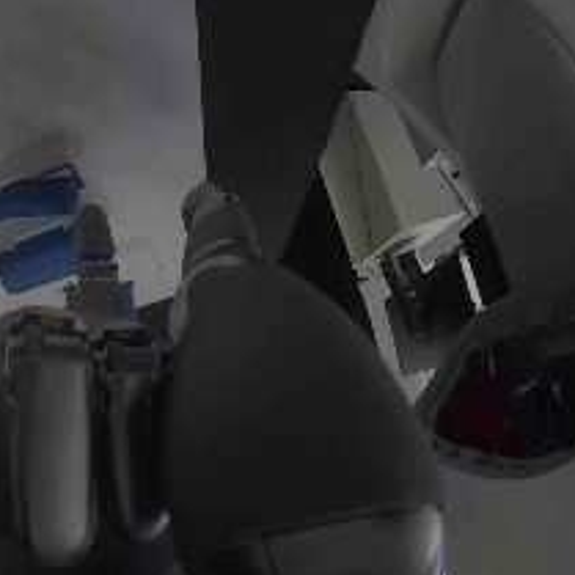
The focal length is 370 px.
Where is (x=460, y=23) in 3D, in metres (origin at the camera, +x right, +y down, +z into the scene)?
(0.184, -0.199, 0.324)

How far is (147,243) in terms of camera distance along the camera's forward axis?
0.264m

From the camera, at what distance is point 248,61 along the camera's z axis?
0.525 ft

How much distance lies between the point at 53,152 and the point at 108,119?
3.0 centimetres

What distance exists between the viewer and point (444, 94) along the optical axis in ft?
1.136

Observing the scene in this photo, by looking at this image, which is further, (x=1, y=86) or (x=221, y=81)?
(x=221, y=81)

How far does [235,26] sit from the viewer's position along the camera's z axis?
139 millimetres

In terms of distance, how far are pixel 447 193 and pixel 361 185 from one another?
420 millimetres

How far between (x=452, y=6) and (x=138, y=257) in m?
0.348

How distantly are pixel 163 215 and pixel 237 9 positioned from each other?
13.9 cm

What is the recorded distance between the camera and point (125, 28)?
0.112 meters

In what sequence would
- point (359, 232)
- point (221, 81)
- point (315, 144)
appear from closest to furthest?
point (221, 81) < point (315, 144) < point (359, 232)

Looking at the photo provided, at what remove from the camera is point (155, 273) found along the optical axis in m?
0.324

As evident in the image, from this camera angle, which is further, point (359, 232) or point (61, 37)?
point (359, 232)

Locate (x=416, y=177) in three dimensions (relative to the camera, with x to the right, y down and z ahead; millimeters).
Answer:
(581, -373, 1605)

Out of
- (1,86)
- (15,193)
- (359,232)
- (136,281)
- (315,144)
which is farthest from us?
(359,232)

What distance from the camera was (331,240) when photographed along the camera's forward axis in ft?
5.197

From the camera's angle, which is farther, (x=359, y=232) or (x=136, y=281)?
(x=359, y=232)

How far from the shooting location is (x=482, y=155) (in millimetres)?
312

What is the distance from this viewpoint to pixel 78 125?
13.7 cm

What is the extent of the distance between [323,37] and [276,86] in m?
0.032

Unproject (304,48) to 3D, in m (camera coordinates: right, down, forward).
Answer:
(0.013, -0.093, 0.170)

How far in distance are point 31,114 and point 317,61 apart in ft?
0.464
